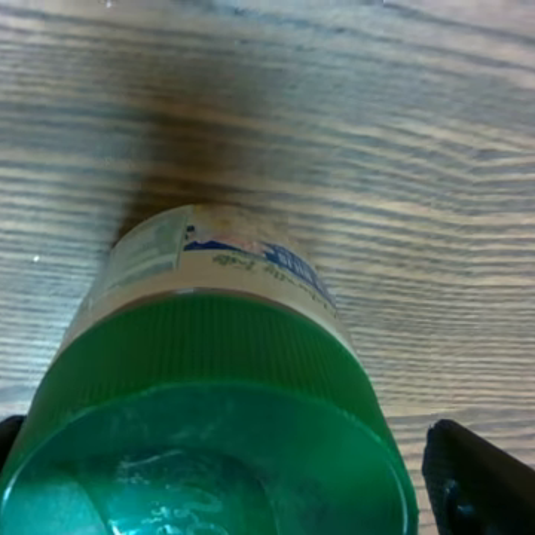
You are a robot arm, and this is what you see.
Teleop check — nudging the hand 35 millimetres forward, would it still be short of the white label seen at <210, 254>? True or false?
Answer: False
